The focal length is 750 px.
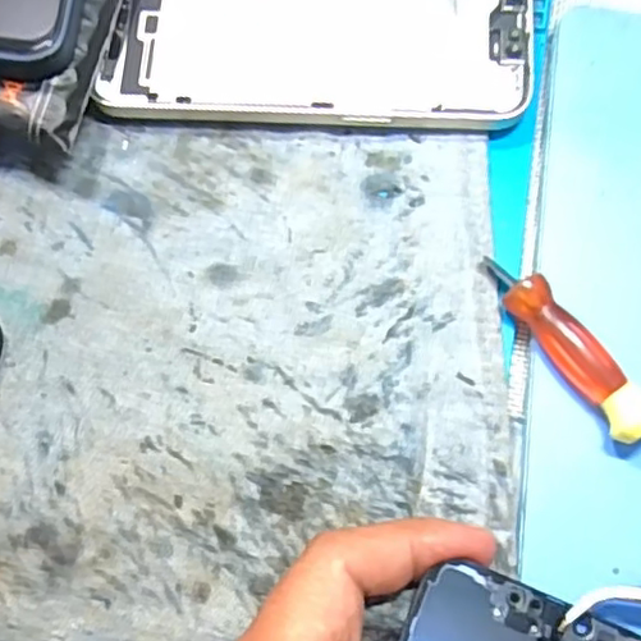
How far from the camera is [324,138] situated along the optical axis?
25.1 cm

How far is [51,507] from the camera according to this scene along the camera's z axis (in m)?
0.218

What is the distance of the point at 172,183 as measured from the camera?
0.250m

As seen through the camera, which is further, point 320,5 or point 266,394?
point 320,5

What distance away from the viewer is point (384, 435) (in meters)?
0.217

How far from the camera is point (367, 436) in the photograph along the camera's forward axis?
0.217 m

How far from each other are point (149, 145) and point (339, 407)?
0.111 metres

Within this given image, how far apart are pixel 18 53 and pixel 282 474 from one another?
0.482 feet

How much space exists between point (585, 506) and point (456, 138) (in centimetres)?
12.1

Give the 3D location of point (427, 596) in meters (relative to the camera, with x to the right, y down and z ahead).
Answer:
(0.028, 0.073, 0.199)

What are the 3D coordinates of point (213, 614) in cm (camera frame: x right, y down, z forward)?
(-3.0, 8.1, 20.7)

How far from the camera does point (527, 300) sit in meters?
0.221

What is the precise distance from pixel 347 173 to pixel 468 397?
0.274ft

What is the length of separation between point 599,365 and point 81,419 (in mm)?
153

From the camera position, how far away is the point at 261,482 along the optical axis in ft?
0.713

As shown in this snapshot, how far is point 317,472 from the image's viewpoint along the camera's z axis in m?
0.217

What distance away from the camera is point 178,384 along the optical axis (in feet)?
0.750

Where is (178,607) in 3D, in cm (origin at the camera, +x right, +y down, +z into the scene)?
(-4.0, 8.0, 20.9)

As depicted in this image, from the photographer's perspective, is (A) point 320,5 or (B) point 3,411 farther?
(A) point 320,5

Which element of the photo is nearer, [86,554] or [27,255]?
[86,554]

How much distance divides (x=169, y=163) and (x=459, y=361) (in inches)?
4.59
